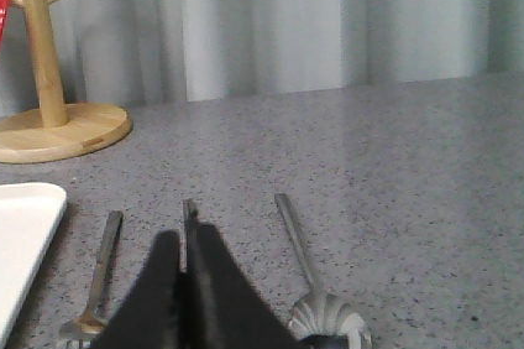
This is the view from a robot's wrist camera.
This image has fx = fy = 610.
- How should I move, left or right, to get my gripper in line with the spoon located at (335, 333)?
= right
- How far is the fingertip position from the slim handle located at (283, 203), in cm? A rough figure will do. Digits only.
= 31
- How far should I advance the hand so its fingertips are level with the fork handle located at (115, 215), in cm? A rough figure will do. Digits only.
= 28
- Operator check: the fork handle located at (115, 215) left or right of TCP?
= left
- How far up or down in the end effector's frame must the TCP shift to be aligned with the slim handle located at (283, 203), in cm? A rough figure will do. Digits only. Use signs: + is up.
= -14
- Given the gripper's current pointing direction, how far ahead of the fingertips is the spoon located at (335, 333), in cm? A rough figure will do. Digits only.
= 13
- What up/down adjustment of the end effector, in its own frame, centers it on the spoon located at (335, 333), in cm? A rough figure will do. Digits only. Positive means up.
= -12
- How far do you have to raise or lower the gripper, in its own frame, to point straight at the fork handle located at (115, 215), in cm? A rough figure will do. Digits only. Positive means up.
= -15
